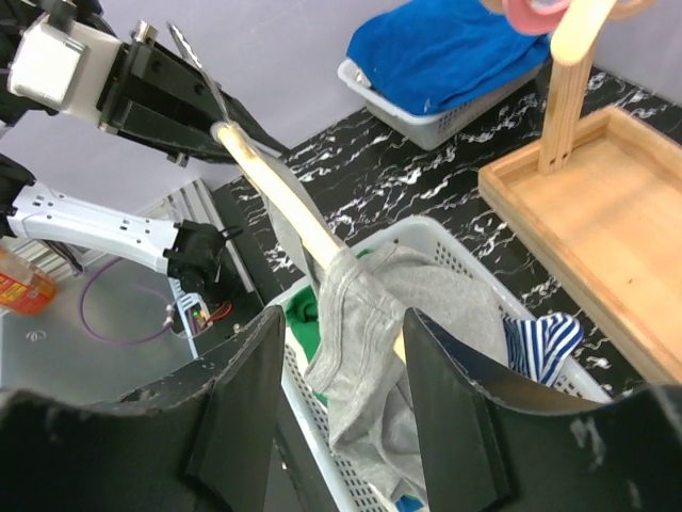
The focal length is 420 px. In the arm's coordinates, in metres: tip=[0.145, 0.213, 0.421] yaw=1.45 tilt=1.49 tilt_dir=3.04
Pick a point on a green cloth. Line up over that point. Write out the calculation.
Green cloth: pixel (302, 308)
Spot straight below the gripper: (436, 479)
Error right in the picture: about -0.128 m
Error up in the picture: about 0.176 m
Picture right, in the arm's axes = (cos(yaw), sin(yaw)) = (cos(1.45), sin(1.45)) = (0.121, 0.993)
Picture up, in the arm's axes = (-sin(yaw), cos(yaw)) = (-0.993, 0.121)
Move = error right * picture right + error up * picture up = -0.128 * (0.121, 0.993) + 0.176 * (-0.993, 0.121) = (-0.190, -0.106) m
Target = tip + move = (0.145, 0.213) + (-0.190, -0.106) = (-0.045, 0.107) m
Length of the move = sqrt((-0.190)^2 + (-0.106)^2) = 0.218 m
Lined up before moving (within 0.02 m)? 0.218 >= 0.02, so no
